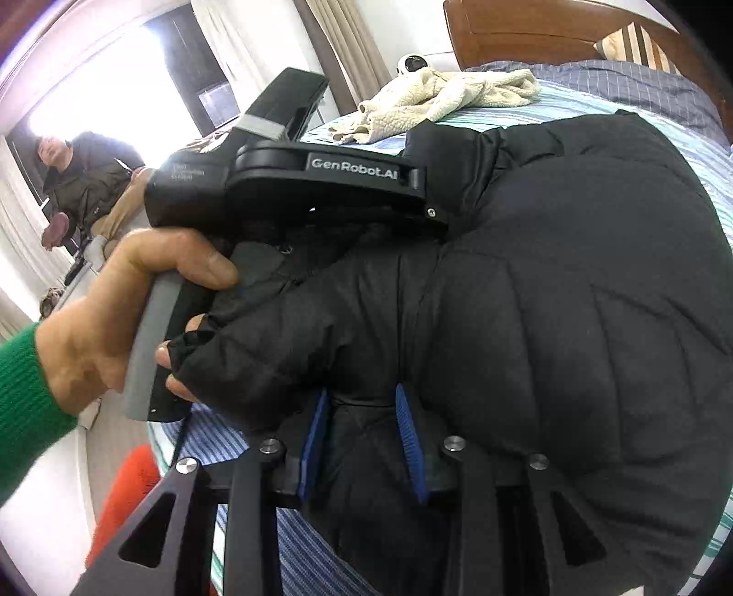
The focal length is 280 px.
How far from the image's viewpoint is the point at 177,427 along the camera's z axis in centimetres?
16.0

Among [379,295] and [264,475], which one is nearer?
[264,475]

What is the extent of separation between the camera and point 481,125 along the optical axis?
46.5 centimetres

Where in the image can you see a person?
[87,178]

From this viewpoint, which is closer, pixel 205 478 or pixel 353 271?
pixel 205 478

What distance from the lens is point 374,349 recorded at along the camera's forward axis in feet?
0.364

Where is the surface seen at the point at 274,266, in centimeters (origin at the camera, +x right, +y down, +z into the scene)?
(-4.3, -2.4, 13.3)

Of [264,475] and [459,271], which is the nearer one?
[264,475]

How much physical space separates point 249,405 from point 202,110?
2.709 m

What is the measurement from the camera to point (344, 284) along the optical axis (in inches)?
4.51

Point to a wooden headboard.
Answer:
(550, 32)

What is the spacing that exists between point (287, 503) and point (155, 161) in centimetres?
265.2

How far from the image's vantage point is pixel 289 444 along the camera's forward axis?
0.265 feet

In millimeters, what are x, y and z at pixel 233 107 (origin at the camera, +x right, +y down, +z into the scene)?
(-1133, -1846, 1794)

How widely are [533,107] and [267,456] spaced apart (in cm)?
95.1

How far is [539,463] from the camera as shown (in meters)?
0.064

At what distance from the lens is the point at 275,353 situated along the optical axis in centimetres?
10.6

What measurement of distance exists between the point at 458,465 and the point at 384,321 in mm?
62

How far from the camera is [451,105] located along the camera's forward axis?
1.627ft
